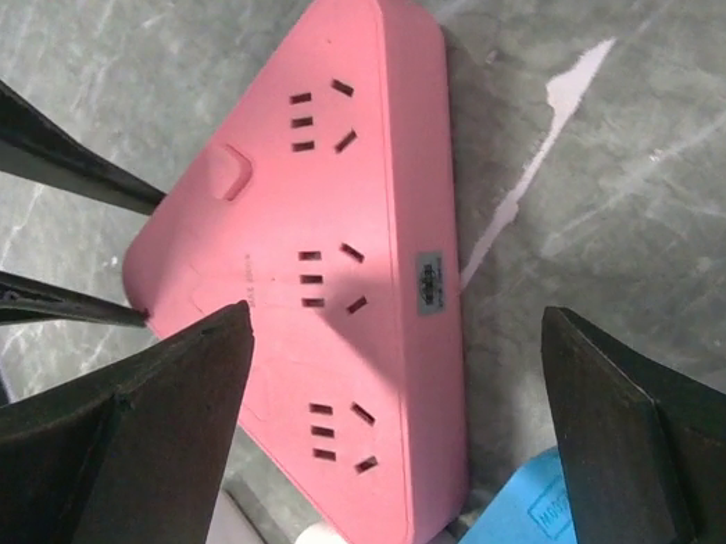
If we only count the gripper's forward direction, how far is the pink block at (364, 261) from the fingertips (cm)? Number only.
1.3
